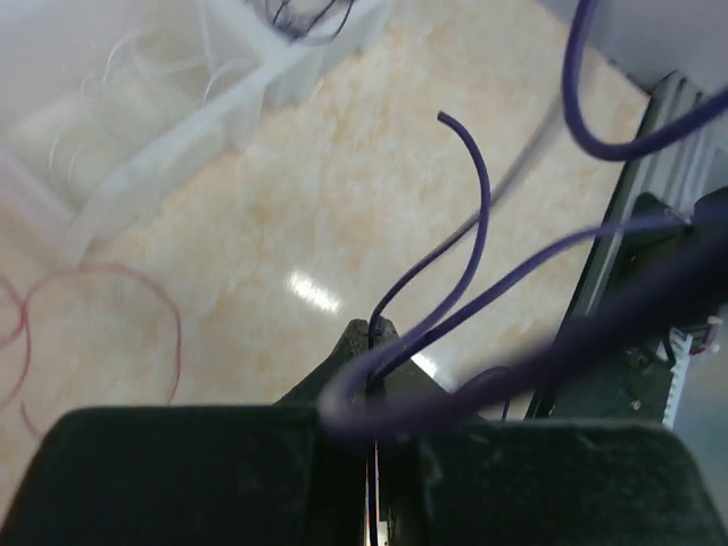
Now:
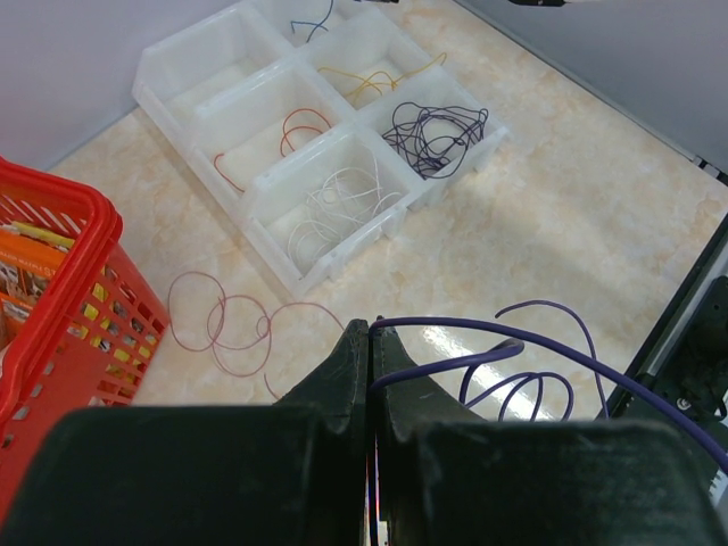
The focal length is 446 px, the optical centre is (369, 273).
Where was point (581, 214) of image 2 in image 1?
[498, 118]
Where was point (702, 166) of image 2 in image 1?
[612, 65]
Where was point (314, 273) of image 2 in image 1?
[97, 208]
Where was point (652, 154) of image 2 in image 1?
[565, 46]
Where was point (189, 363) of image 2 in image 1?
out of view
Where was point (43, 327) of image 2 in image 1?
out of view
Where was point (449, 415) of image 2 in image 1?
on the gripper
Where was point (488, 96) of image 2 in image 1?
out of view
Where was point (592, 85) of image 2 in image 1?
out of view
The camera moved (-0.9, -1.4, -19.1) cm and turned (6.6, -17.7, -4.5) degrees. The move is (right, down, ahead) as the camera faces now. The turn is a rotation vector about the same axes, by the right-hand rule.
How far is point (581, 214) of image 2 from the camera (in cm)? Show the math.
Same point in image 1: (498, 118)
Lens distortion: small
Corrected for the turn = (498, 118) rotated by (-6.6, 17.7, 4.5) degrees = (672, 172)
Parallax in x = 672 - 581 = 91 px
Pixels from centre = 672 - 369 = 303 px
Depth = (focal length * move right - pixels from centre * move ahead) / parallax = (446 * (-0.9) - 303 * (-19.1)) / 91 = (-401.4 - (-5787.3)) / 91 = 5385.9 / 91 = 59.2 cm
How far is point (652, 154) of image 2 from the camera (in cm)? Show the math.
Same point in image 1: (565, 46)
Lens distortion: small
Corrected for the turn = (565, 46) rotated by (-6.6, 17.7, 4.5) degrees = (764, 90)
Parallax in x = 764 - 652 = 112 px
Pixels from centre = 764 - 369 = 395 px
Depth = (focal length * move right - pixels from centre * move ahead) / parallax = (446 * (-0.9) - 395 * (-19.1)) / 112 = (-401.4 - (-7544.5)) / 112 = 7143.1 / 112 = 63.8 cm
